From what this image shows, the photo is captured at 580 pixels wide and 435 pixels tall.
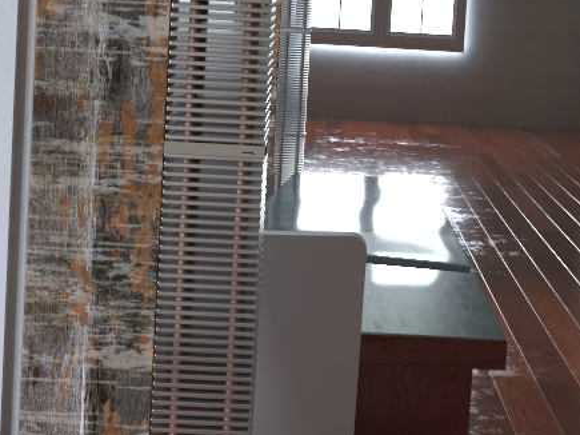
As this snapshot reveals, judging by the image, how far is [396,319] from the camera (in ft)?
7.40

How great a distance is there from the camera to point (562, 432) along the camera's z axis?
355cm

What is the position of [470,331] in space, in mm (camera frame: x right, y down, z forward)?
(331, 208, 2197)

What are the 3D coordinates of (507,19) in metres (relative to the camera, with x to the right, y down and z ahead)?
(2.03, -1.84, 10.84)

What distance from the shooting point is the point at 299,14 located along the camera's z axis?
438cm

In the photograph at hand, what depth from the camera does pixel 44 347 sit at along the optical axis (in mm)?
1423

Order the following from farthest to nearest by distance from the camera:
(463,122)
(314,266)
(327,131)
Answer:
(463,122), (327,131), (314,266)

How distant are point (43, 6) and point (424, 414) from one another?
5.18 feet

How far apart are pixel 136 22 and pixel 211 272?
0.98 ft

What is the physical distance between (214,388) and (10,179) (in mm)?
337

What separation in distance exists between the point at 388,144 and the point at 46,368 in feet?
26.5

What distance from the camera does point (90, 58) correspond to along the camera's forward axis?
4.45ft

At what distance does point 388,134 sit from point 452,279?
756cm

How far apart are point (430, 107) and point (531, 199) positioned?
3.83 meters

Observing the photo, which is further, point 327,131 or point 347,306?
point 327,131

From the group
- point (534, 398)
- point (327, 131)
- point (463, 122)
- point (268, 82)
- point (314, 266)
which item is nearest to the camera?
point (268, 82)

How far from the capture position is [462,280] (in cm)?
256

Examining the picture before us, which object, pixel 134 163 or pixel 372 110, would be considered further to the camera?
pixel 372 110

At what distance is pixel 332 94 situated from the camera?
11.0 metres

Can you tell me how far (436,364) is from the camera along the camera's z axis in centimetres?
217

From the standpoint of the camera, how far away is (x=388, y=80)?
10990mm

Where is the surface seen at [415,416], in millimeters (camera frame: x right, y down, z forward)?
(277, 433, 2658)

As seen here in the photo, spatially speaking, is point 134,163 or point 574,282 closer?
point 134,163
